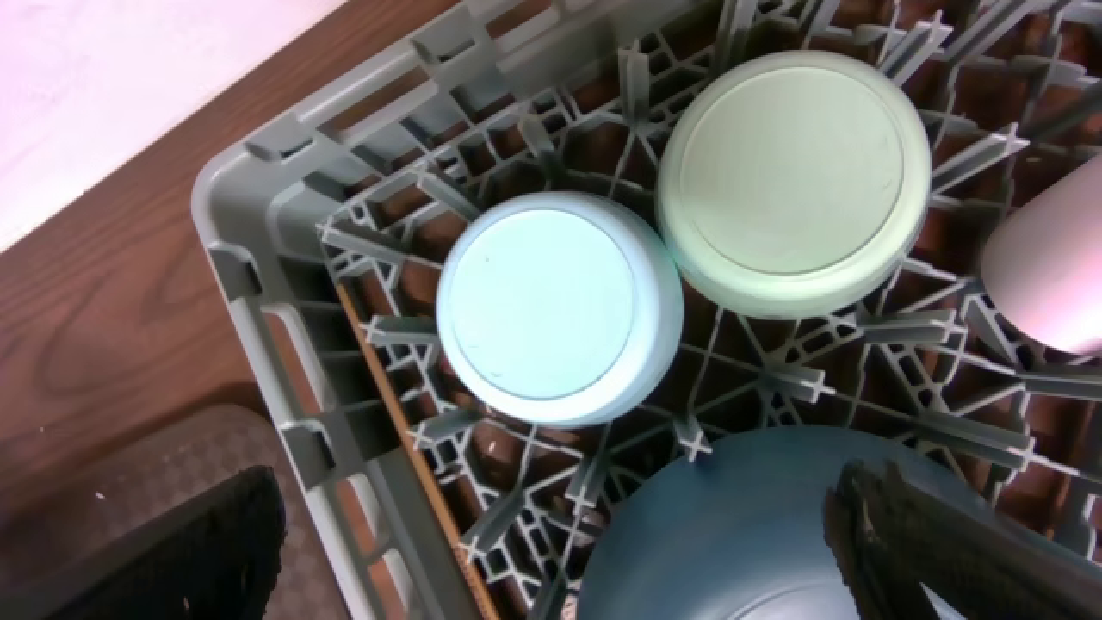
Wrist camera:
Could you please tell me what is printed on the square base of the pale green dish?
The base of the pale green dish is actually round, and it looks plain with no print on it.
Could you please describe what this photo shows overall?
A plastic rack with upright prongs stands on a wooden surface and holds several rounded pieces of dishware. A pale blue piece and a pale green piece sit upside down side by side, with a pink item to the right and a larger dark blue item below. Two dark gripper fingers reach in from the bottom of the view.
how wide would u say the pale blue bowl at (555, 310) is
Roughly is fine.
4 inches
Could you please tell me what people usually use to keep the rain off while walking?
An umbrella or a raincoat
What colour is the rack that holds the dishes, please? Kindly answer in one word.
Grey
